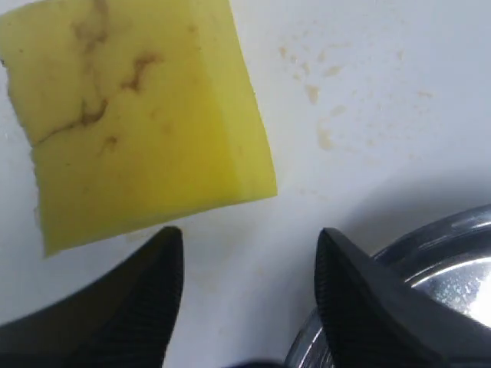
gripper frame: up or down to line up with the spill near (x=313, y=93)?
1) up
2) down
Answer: 1
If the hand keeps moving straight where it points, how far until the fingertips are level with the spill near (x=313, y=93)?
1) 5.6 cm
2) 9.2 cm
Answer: 2
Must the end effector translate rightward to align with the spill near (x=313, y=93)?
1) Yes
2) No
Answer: 1
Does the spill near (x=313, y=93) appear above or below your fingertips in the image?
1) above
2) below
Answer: 1
